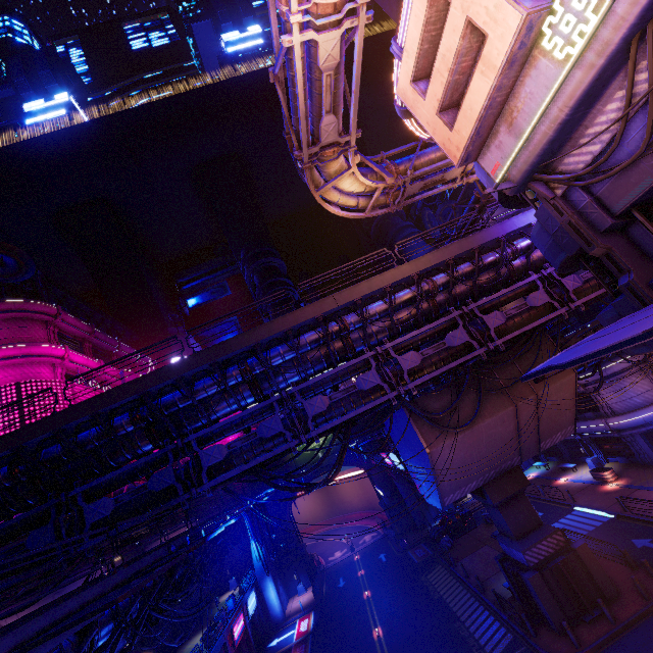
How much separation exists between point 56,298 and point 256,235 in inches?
1336

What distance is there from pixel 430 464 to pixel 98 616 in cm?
1496

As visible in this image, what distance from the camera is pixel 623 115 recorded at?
588 centimetres

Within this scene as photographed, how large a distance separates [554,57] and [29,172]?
72.5 meters

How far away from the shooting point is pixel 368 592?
32531 millimetres

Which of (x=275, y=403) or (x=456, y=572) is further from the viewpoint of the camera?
(x=456, y=572)

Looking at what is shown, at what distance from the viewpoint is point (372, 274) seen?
227 ft

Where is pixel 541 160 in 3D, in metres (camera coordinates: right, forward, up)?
(4.97, 7.56, 3.84)

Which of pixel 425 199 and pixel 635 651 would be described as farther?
pixel 425 199

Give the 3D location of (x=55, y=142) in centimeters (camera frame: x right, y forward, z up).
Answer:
(-4545, 5478, 3090)

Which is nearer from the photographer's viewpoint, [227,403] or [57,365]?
[227,403]

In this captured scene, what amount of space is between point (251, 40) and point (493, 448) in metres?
92.4

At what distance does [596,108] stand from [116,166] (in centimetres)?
6703

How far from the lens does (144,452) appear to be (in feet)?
49.5

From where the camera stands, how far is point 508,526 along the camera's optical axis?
1948 cm

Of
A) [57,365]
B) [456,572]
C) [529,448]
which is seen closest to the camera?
[529,448]

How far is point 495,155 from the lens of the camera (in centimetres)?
832

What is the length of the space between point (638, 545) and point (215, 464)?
26.6m

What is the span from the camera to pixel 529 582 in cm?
1780

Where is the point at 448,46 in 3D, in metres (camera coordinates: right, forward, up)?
(2.80, 7.50, 6.43)

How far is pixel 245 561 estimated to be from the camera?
1647 inches

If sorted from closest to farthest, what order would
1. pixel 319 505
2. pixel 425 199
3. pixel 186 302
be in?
pixel 425 199, pixel 186 302, pixel 319 505

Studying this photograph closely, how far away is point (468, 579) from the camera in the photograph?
2588 centimetres
